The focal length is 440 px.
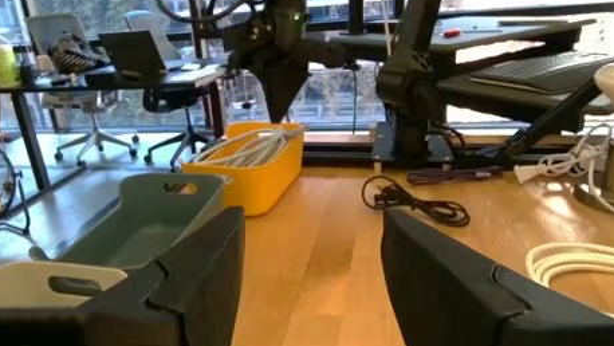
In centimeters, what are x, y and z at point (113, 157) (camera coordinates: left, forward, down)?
(153.8, 331.5, -12.1)

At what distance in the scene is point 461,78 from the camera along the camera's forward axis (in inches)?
39.15

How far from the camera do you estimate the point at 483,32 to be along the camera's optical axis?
1.106 m

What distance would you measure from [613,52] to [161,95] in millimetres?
2435

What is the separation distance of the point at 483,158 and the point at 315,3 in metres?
2.759

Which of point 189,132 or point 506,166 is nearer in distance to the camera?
point 506,166

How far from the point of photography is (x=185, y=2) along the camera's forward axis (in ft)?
10.885

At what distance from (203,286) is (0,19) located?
4.543 meters

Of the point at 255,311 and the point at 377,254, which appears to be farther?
the point at 377,254

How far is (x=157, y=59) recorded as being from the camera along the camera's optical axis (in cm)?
212.6

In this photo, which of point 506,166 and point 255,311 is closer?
point 255,311

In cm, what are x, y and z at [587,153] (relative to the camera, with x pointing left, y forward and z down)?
(-38.7, 63.0, -2.8)

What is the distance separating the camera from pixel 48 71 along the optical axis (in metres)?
2.341

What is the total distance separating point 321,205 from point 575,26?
1.029 metres

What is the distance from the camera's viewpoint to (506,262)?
1.589 feet

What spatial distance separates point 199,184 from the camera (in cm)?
54.9

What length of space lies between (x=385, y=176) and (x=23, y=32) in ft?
13.173

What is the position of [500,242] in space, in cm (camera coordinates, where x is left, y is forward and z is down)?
(-22.0, 52.0, 7.8)

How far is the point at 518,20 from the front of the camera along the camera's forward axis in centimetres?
128.1

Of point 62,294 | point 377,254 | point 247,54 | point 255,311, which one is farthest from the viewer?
point 247,54

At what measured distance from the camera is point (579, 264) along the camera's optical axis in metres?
0.465

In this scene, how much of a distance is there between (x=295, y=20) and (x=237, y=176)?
212mm

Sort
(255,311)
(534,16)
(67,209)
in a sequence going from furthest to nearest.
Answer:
(534,16) > (67,209) > (255,311)
